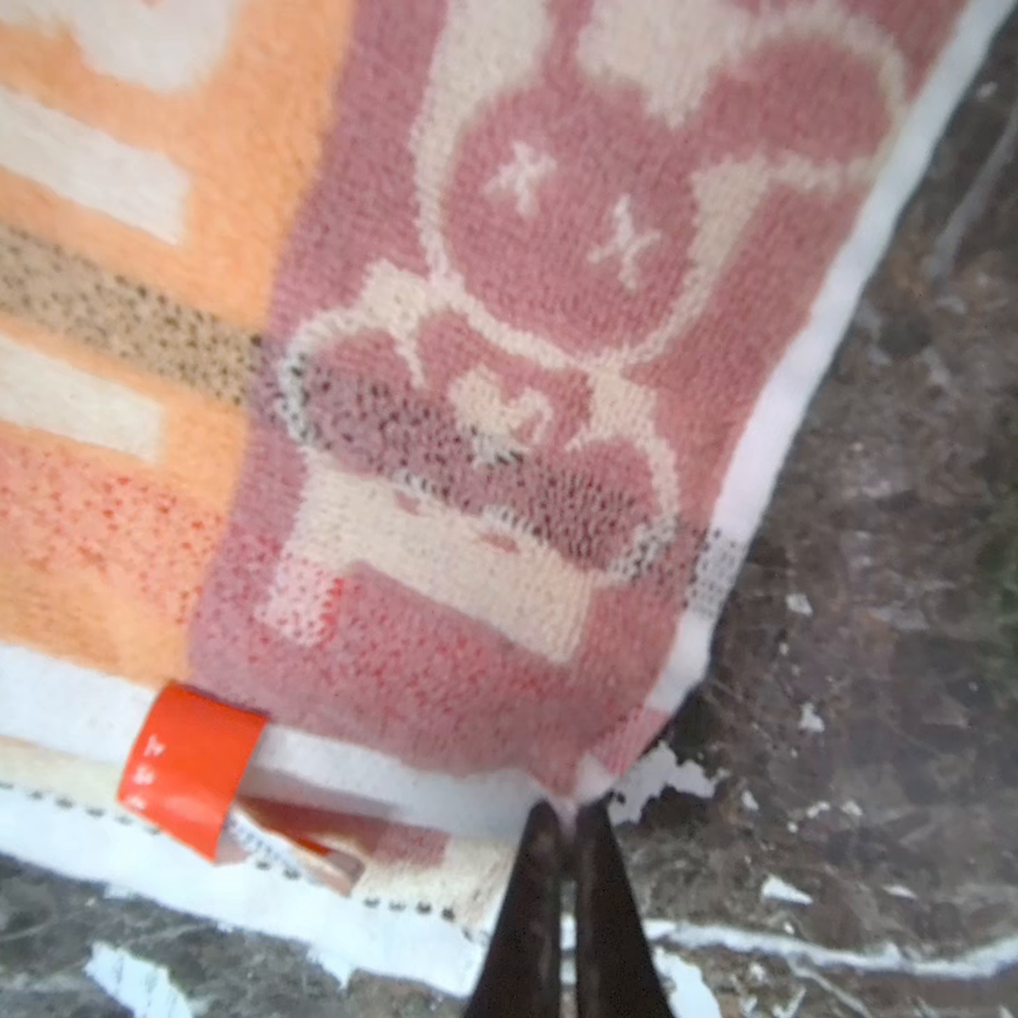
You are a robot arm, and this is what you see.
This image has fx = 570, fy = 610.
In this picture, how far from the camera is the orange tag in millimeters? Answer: Somewhere near 89mm.
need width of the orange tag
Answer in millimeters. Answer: Just about 17mm.
